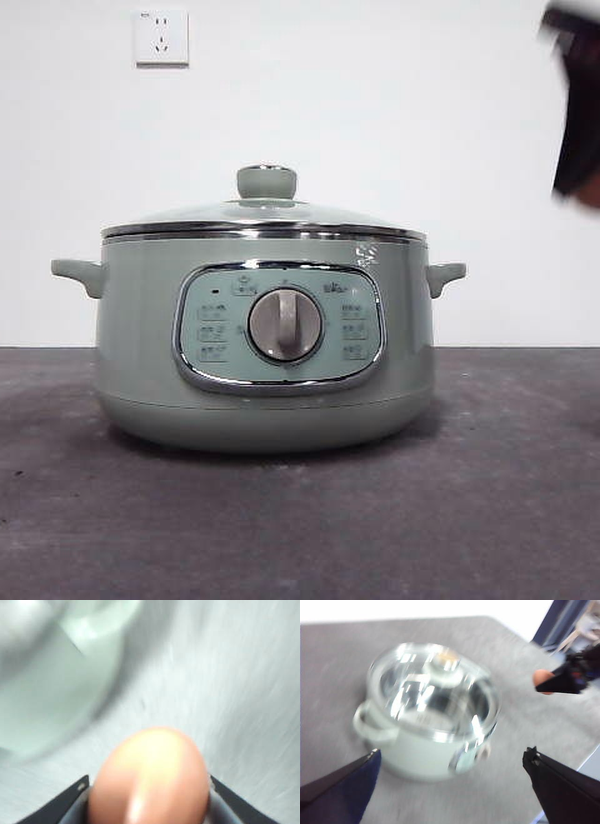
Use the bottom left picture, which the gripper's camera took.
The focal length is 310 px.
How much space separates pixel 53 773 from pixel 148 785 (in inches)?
7.97

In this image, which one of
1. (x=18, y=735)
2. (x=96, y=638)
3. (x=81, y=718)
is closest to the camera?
(x=96, y=638)

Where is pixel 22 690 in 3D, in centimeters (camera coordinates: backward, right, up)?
(-18.6, -7.6, 1.3)

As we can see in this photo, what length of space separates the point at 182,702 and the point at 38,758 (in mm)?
148

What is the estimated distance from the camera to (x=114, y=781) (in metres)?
0.12

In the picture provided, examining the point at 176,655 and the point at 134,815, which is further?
the point at 176,655

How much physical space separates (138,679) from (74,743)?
8.8cm

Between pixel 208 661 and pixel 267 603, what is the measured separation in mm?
85

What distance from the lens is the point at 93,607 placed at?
0.20 m

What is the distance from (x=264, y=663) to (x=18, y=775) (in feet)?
0.85

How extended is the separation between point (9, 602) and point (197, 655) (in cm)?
19.0

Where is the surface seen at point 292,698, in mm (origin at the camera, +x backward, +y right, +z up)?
(-289, 132, 12)

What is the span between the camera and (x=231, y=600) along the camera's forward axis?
1.057 feet

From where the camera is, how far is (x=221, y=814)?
120 millimetres

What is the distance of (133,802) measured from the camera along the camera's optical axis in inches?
4.31

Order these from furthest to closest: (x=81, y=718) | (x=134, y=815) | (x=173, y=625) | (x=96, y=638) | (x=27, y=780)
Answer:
1. (x=173, y=625)
2. (x=27, y=780)
3. (x=81, y=718)
4. (x=96, y=638)
5. (x=134, y=815)

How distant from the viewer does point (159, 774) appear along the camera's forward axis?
0.381ft

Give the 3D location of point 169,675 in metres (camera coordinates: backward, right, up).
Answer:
(-0.307, 0.020, 0.037)

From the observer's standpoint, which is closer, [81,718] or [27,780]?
[81,718]

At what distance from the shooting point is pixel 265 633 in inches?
12.18

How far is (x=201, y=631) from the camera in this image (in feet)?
1.04

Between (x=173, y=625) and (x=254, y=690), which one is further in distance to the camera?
(x=173, y=625)

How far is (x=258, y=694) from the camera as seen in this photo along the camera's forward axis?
0.962 ft
